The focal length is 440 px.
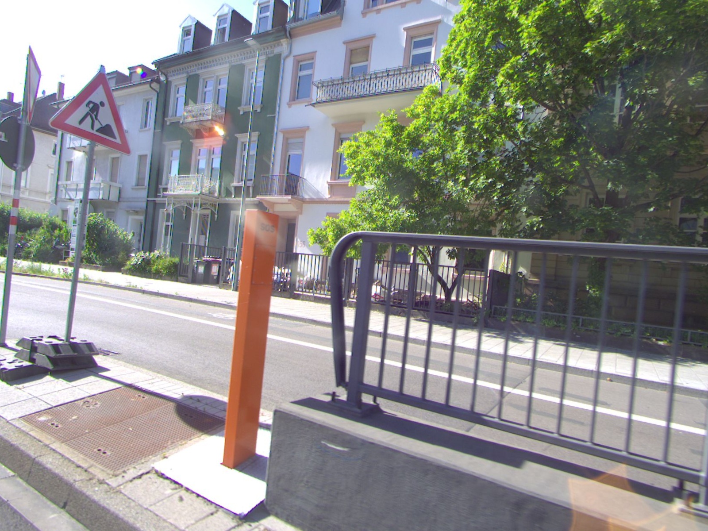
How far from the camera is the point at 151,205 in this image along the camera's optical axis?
88.2 ft

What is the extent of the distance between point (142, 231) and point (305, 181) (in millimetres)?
12853

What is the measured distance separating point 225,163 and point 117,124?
19.9 m

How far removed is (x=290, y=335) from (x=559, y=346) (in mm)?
5799

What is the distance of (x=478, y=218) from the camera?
1439 cm

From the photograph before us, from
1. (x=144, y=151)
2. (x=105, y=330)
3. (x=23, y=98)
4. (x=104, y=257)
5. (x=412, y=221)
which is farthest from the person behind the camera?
(x=144, y=151)

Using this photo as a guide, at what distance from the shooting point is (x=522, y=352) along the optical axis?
329 inches

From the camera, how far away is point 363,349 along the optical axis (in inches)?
301

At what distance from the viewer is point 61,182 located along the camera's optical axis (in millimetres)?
30430

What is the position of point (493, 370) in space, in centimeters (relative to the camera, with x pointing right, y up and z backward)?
(225, -163, -702)

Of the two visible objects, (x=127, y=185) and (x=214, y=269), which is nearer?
(x=214, y=269)

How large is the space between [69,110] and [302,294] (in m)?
13.8

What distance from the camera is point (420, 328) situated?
1044 centimetres

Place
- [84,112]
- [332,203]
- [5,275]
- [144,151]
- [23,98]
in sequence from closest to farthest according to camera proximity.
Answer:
[84,112] → [23,98] → [5,275] → [332,203] → [144,151]

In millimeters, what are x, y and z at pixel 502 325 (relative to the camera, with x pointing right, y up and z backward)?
(3838, -1505, -11262)

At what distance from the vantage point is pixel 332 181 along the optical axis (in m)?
20.0

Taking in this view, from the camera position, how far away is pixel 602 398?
5.88 meters

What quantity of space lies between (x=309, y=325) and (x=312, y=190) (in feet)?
37.1

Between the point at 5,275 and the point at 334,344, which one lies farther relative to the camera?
the point at 5,275

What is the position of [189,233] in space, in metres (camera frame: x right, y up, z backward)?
(-9.37, 1.73, -24.89)

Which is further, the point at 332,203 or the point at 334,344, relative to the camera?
the point at 332,203

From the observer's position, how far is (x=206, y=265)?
18.5m

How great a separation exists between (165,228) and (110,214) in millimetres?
8469
